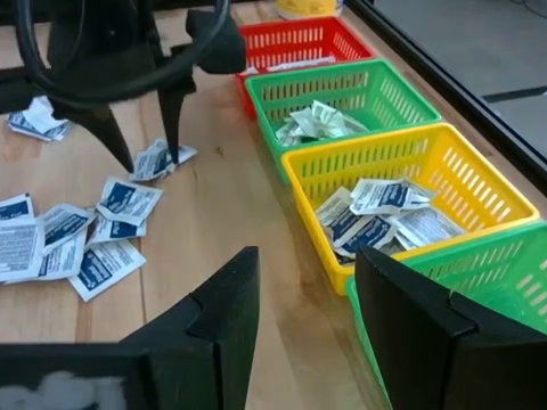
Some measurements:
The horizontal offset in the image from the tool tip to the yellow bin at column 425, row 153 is 11.8 cm right.
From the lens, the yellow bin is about 33.0 cm away.
